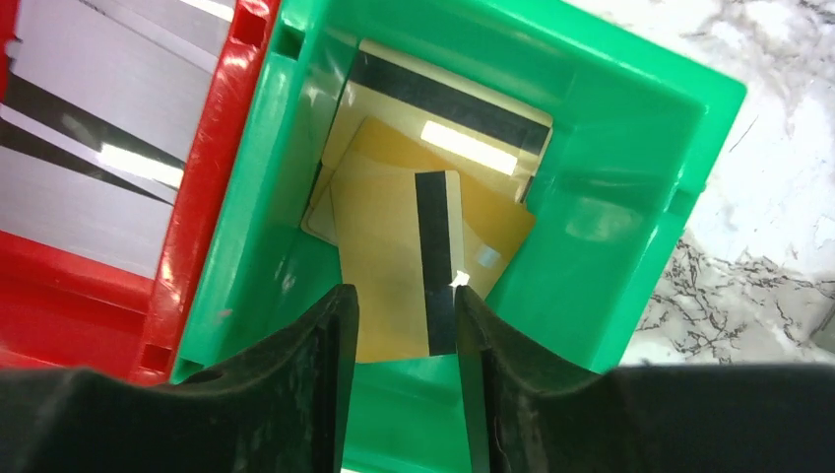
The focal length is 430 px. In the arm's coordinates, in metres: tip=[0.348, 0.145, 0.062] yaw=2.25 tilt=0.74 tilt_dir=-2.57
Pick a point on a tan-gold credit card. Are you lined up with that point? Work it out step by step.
Tan-gold credit card: at (395, 209)
Going straight down, the gripper lands at: (400, 270)
Offset right in the picture ~ -0.002 m
Offset up in the picture ~ 0.026 m
Picture right, in the arm's axes = (cos(yaw), sin(yaw)) = (cos(2.25), sin(2.25)) = (-0.628, 0.778)
Picture up, in the arm's axes = (-sin(yaw), cos(yaw)) = (-0.778, -0.628)
Move = offset right * picture right + offset up * picture up = -0.002 * (-0.628, 0.778) + 0.026 * (-0.778, -0.628) = (-0.019, -0.018) m
Target = tip + move = (0.348, 0.145) + (-0.019, -0.018) = (0.329, 0.127) m
Distance to move = sqrt((-0.019)**2 + (-0.018)**2) = 0.026 m
Lined up (within 0.02 m)? 0.026 >= 0.02, so no
